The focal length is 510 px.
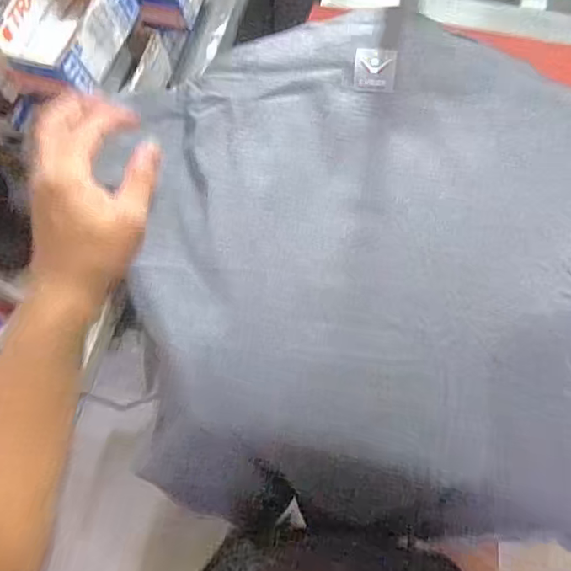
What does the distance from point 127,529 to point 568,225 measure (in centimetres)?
98.3

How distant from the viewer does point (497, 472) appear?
483mm

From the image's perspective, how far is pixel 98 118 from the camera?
1.202ft

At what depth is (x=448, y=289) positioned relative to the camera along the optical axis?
0.48m

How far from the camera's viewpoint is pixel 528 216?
0.48 m

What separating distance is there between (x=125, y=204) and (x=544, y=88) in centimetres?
42.1

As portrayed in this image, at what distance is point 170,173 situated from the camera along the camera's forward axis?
0.61 meters

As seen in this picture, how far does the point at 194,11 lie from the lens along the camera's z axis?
0.70m

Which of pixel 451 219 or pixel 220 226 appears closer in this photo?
pixel 451 219

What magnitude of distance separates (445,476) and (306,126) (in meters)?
0.37

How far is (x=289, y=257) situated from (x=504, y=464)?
279mm

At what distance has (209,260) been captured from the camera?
1.835 feet

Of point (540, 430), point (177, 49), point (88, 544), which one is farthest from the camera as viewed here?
point (88, 544)

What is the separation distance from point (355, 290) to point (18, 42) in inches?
18.60

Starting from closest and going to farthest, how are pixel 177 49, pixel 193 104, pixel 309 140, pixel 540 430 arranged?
pixel 540 430 < pixel 309 140 < pixel 193 104 < pixel 177 49

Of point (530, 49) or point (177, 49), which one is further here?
point (177, 49)

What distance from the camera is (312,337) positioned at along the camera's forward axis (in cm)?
52.0

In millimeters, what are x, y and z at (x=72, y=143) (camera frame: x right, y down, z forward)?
(-147, -100, 359)

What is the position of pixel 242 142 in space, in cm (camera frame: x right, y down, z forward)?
(-4.7, -16.1, 56.4)

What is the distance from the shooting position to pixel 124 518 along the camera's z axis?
1.08 meters

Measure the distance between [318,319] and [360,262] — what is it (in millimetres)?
71

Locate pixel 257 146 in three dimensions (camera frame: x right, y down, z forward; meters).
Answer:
(-0.030, -0.155, 0.555)

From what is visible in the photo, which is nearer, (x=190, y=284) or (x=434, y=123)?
(x=434, y=123)
